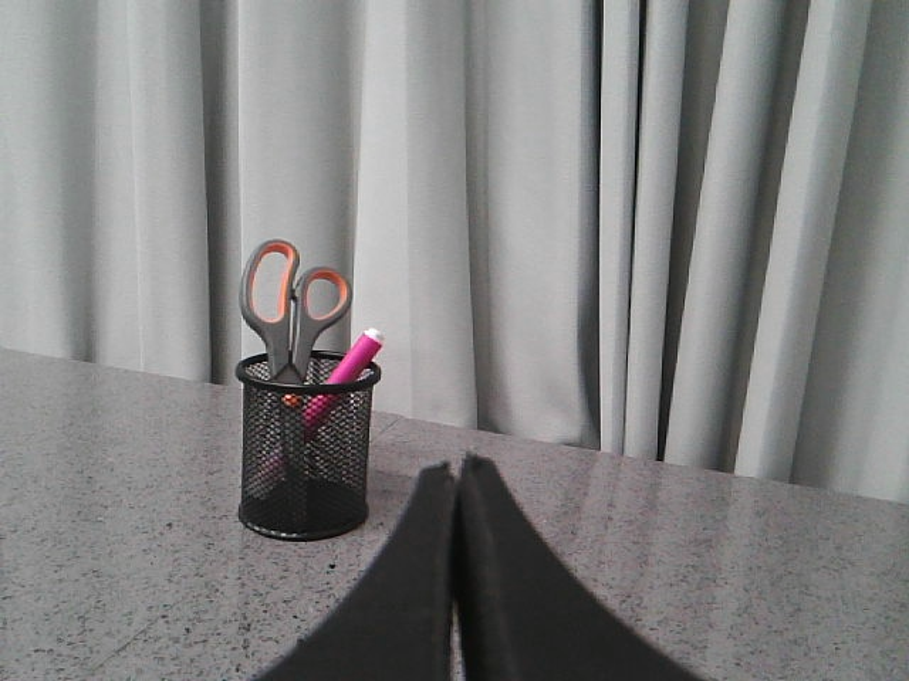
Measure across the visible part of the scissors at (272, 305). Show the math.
Real span ~ 6.1 cm
Endpoints: (241, 286), (318, 334)
Span in the image = sqrt((318 - 241)**2 + (334 - 286)**2) = 91 px
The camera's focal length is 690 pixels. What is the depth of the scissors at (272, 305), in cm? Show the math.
Distance from the camera = focal length * real span / span in the image = 690 * 6.1 / 91 = 46.3 cm
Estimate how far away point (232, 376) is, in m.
0.749
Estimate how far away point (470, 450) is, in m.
0.598
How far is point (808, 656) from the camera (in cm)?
35.0
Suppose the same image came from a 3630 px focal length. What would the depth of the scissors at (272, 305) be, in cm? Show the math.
Distance from the camera = focal length * real span / span in the image = 3630 * 6.1 / 91 = 243.3 cm
